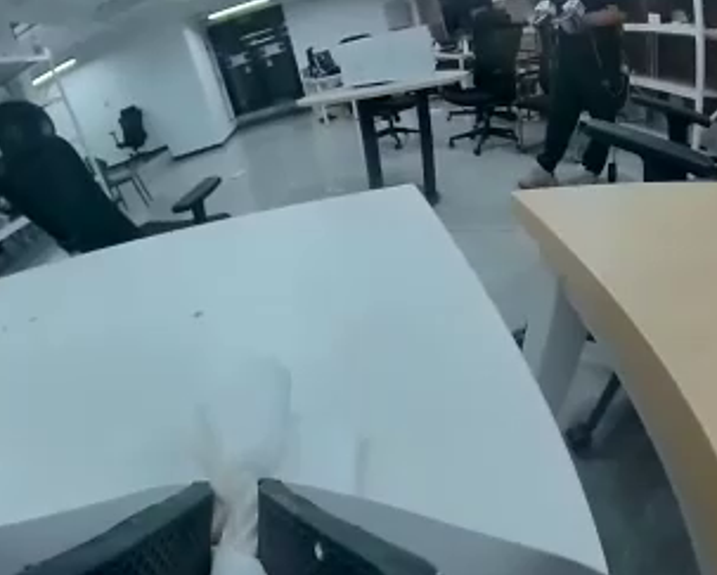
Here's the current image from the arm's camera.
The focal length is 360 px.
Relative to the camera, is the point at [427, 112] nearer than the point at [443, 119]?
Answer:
Yep
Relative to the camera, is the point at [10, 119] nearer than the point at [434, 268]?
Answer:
Nope
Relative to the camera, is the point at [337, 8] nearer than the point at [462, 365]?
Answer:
Nope
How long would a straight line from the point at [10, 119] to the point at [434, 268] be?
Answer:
104.4 centimetres
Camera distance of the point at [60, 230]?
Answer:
81.4 centimetres
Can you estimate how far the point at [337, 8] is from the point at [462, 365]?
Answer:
662.8 centimetres
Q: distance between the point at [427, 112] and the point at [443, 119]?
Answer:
250.4 centimetres
